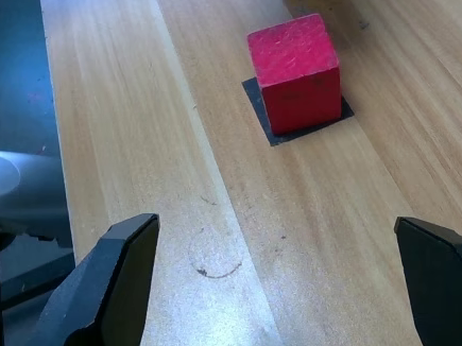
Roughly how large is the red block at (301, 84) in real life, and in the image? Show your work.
Physical size ≈ 5.3 cm
Endpoints: (284, 23), (313, 124)
Size in pixels = √((313 − 284)² + (124 − 23)²) = 105 px
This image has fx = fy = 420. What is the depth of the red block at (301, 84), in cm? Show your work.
Distance from the camera = focal length × physical size ÷ size in pixels = 420 × 5.3 ÷ 105 = 21.2 cm
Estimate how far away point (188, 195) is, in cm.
22.4
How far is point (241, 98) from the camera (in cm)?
24.9
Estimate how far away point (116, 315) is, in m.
0.090
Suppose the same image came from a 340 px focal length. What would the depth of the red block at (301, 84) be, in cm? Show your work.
Distance from the camera = focal length × physical size ÷ size in pixels = 340 × 5.3 ÷ 105 = 17.2 cm
